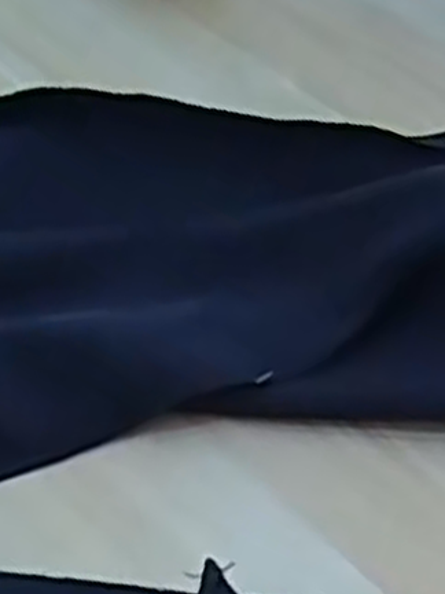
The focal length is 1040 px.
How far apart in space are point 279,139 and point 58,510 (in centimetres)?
15.9

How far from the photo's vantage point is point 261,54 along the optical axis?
441mm

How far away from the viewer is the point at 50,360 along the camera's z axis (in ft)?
1.160

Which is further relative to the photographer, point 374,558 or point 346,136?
point 346,136

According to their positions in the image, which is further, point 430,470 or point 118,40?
point 118,40

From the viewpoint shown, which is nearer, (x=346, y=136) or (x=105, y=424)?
(x=105, y=424)

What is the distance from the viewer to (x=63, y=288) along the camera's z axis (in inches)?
14.49

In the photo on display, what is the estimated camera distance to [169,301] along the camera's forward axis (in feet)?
1.204

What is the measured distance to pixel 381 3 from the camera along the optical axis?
1.527ft

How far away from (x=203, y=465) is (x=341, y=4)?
23.7 cm

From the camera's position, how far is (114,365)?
354 millimetres

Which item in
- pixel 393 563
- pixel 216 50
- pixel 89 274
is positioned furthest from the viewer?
pixel 216 50

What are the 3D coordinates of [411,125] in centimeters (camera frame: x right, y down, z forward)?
(7.6, -6.9, 41.3)

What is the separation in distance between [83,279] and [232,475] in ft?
0.295

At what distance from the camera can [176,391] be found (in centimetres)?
34.9

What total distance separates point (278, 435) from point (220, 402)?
0.022 meters

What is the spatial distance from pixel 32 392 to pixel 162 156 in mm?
105

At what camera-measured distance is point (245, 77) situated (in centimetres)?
43.8

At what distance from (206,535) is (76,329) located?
0.085 metres

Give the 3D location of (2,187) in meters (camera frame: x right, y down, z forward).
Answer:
(-0.081, -0.040, 0.381)

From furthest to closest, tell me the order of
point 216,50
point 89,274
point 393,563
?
1. point 216,50
2. point 89,274
3. point 393,563

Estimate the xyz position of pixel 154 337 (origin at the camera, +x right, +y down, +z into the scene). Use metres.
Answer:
(-0.023, 0.014, 0.359)

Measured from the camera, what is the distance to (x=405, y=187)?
0.371 metres
